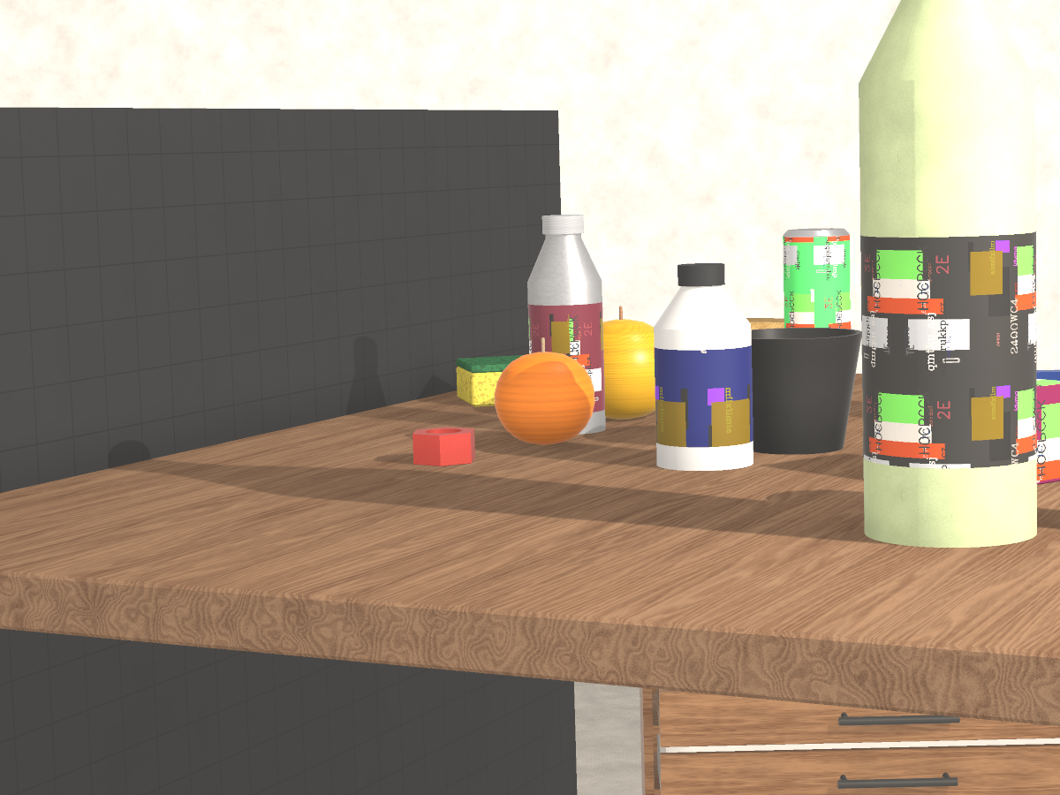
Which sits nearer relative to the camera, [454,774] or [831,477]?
[831,477]

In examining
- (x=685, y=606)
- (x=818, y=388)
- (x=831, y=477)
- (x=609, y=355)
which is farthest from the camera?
(x=609, y=355)

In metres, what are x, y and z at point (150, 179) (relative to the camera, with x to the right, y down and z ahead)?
(-0.260, -0.149, 1.518)

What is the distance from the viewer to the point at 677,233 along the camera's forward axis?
4.174 meters

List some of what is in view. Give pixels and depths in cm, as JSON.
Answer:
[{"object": "nut", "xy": [443, 446], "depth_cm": 144.8}, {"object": "cup", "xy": [802, 388], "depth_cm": 144.2}]

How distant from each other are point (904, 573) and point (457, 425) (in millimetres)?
665

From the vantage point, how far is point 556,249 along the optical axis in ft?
5.206

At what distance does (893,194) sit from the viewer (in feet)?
3.613

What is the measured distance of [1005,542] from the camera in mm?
1112

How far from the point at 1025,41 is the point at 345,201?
265.6cm

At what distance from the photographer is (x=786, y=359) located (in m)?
1.438

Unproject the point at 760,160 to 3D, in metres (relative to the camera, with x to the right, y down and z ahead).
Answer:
(0.433, -0.445, 4.156)

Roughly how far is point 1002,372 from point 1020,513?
0.074 m

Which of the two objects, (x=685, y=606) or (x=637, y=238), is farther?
(x=637, y=238)

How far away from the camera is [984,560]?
3.516ft

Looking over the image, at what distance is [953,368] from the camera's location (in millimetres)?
1097

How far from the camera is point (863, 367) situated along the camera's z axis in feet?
3.739

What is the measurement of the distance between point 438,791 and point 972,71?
0.998 metres
